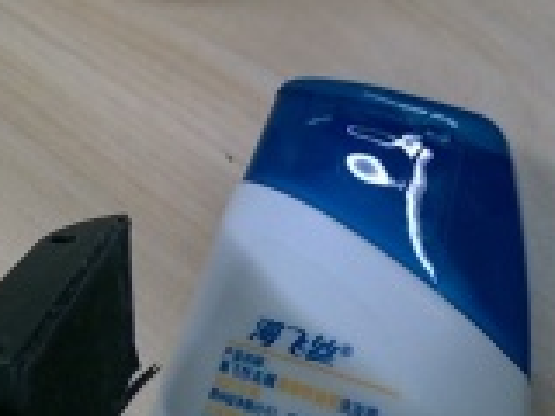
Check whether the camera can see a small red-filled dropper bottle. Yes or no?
no
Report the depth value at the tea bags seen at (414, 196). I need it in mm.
no tea bags visible
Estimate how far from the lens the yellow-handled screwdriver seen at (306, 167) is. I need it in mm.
not in view
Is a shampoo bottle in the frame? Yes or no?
yes
